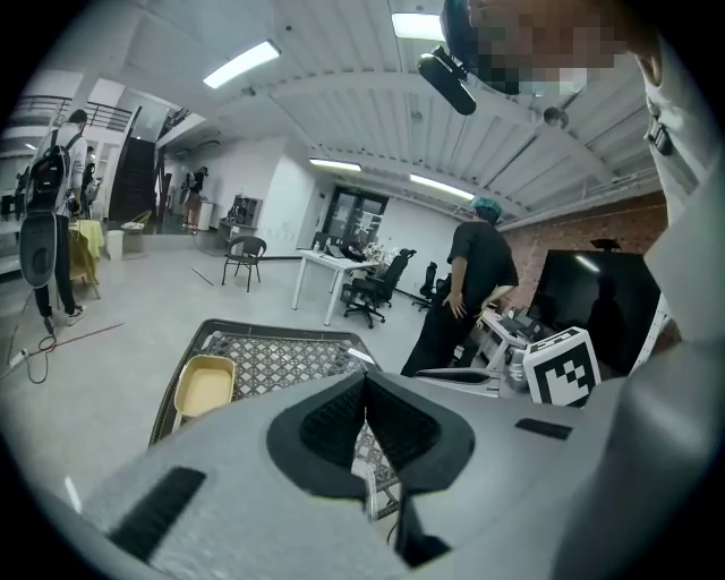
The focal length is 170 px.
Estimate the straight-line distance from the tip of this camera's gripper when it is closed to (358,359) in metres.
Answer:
0.557

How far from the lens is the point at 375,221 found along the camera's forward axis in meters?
4.612

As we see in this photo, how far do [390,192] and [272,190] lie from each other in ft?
9.816

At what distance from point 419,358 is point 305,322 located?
135.9cm

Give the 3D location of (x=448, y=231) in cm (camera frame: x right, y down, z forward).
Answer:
(232.1, -156.5, 425.2)

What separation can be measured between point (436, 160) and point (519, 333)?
9.852 feet

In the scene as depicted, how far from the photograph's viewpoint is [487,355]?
94.33 inches

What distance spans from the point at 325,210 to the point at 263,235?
7.640ft

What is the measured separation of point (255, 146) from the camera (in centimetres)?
294.4

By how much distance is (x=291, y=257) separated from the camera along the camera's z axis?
475.4 cm

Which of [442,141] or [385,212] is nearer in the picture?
[442,141]

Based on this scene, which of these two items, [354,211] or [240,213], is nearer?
[240,213]

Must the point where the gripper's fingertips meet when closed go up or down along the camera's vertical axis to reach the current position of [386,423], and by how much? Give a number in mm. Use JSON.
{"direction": "down", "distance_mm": 22}

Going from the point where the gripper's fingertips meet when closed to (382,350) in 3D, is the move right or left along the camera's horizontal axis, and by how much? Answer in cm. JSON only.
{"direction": "right", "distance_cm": 22.0}

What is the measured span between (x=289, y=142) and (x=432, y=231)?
4.099 m

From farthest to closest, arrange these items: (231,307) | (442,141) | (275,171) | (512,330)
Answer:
(275,171) → (442,141) → (231,307) → (512,330)

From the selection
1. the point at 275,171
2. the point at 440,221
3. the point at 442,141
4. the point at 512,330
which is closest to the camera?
the point at 512,330

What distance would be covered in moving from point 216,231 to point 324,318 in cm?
396.2

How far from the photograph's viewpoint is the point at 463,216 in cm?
394.5

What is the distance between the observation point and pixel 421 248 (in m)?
4.435

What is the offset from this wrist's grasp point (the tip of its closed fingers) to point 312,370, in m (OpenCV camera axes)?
(-0.166, 0.203, 0.383)

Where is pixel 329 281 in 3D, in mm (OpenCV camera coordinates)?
(-764, -171, 3835)

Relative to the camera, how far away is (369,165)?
320.3 cm

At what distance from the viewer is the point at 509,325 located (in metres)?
1.572

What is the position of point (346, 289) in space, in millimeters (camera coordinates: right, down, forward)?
(-283, 7, 2894)

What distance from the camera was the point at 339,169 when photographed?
399.6 cm

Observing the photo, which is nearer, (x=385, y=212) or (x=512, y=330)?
(x=512, y=330)
